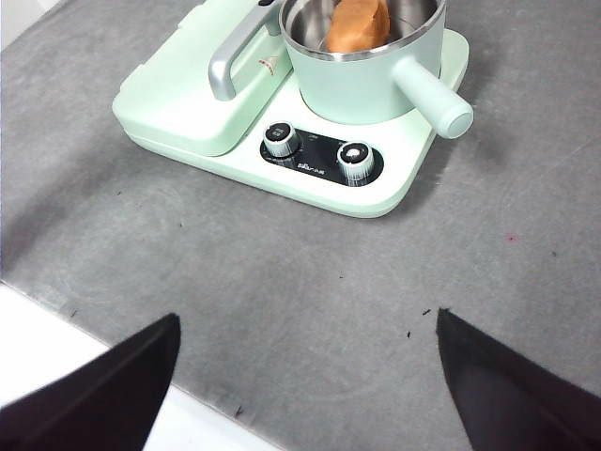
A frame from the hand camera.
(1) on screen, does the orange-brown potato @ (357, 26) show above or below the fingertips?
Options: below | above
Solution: above
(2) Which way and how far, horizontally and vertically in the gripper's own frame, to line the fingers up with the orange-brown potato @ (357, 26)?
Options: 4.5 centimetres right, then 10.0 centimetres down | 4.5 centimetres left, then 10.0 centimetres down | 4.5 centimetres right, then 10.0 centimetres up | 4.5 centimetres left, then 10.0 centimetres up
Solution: 4.5 centimetres right, then 10.0 centimetres up
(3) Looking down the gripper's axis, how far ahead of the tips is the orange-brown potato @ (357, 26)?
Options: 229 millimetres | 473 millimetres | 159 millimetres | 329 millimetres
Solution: 329 millimetres
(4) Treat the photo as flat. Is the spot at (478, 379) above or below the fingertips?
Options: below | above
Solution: below
